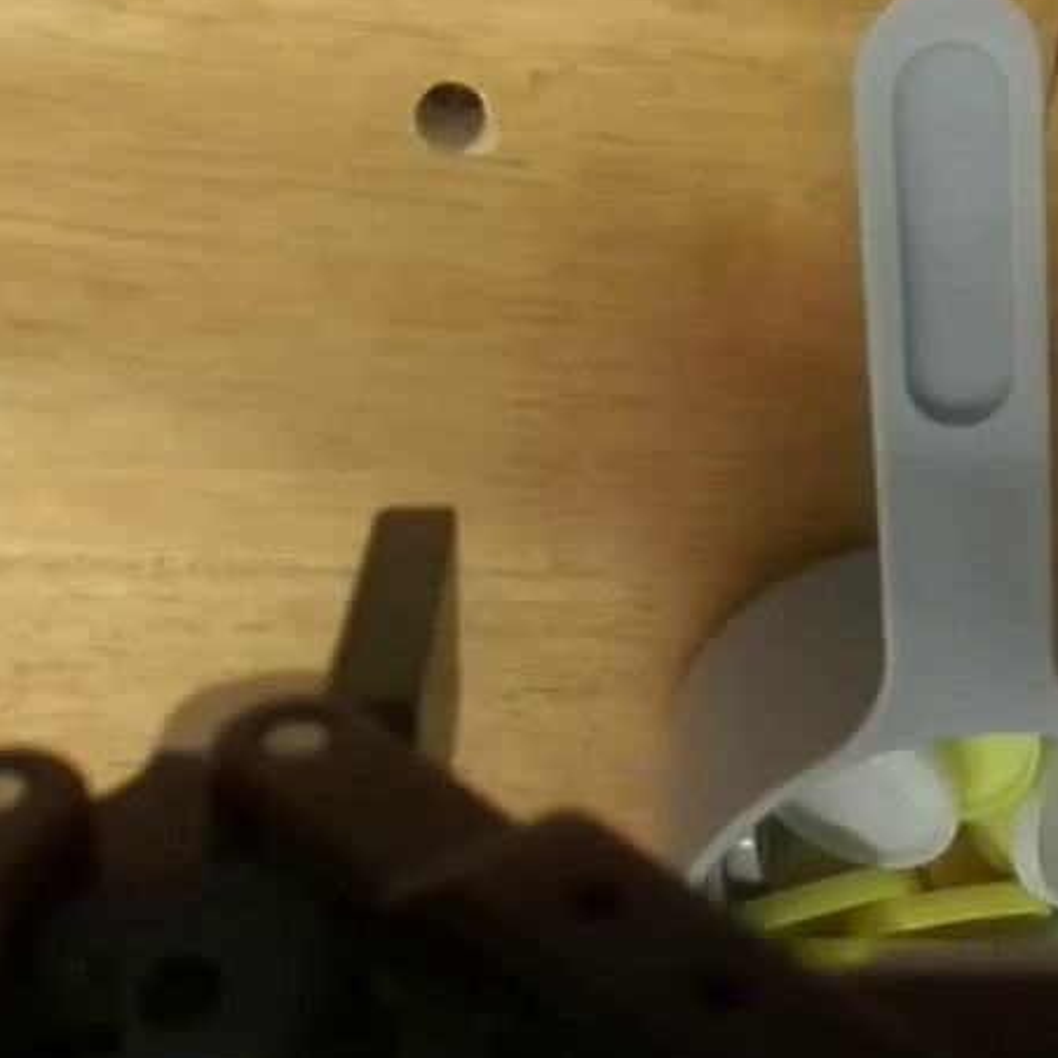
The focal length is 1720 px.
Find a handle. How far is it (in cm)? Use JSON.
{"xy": [946, 55], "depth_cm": 17.4}
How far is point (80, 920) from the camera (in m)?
0.107
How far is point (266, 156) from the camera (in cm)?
23.4
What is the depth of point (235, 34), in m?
0.227
